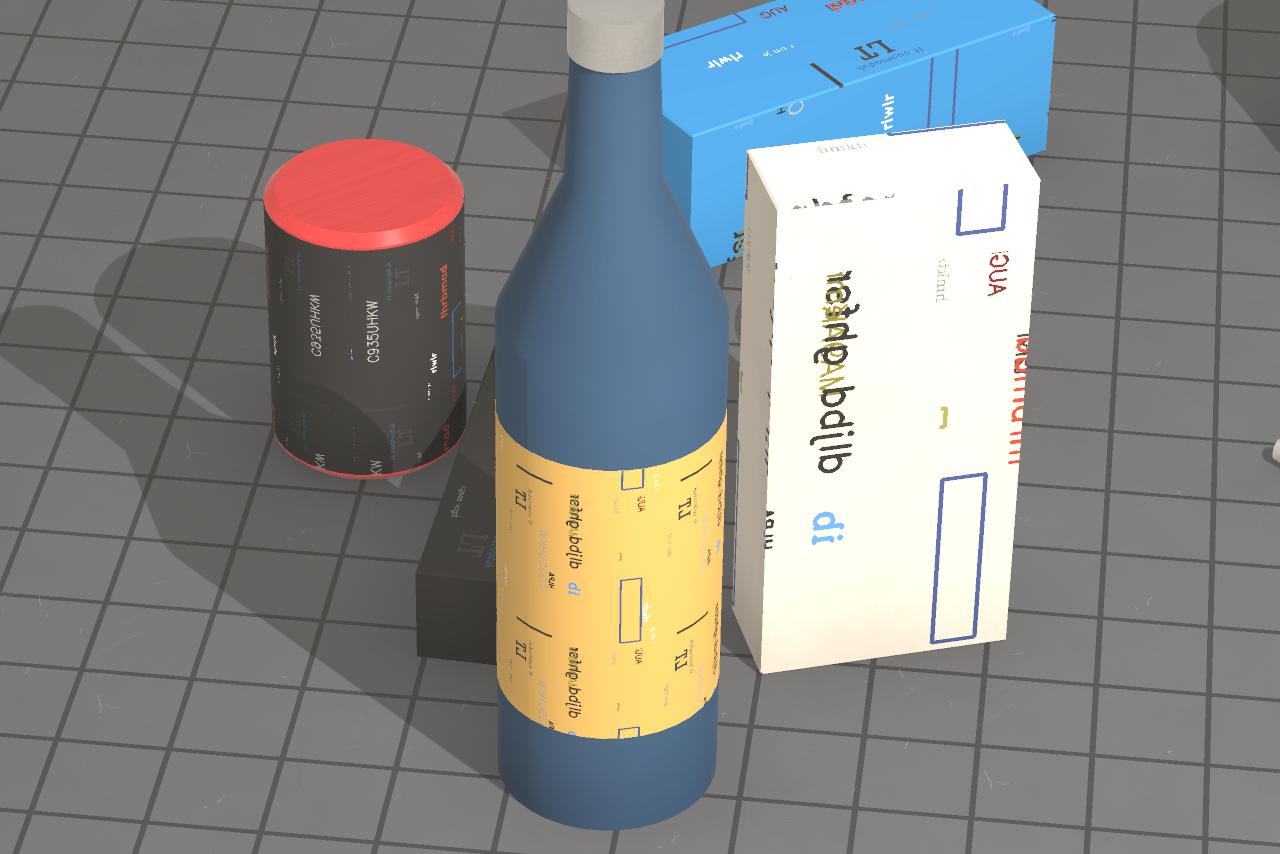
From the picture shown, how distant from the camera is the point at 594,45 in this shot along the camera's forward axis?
138.4 centimetres

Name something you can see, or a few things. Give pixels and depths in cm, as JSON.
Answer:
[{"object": "bottle", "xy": [610, 462], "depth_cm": 144.3}, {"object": "can", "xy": [366, 307], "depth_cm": 164.8}]

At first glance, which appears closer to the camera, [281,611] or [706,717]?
[706,717]

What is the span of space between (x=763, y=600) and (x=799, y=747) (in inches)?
2.12

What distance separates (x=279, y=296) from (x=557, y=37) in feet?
1.132

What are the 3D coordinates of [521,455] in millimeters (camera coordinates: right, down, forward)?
(-38, 9, 1458)

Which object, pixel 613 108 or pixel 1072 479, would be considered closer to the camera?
pixel 613 108

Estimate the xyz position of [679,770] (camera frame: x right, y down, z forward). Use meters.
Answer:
(0.013, 0.117, 1.528)

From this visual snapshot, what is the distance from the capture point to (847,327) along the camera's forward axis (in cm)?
152.5

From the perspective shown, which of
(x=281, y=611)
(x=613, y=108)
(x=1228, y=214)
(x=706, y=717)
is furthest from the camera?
(x=1228, y=214)

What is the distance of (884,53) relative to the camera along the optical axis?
72.16 inches

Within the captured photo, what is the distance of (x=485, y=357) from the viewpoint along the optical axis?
5.794 ft

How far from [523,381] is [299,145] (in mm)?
478

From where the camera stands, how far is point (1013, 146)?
60.04 inches

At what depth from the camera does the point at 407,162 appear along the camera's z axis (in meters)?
1.675

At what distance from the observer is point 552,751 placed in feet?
4.979

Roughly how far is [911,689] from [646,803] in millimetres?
122

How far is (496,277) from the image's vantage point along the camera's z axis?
1814 mm
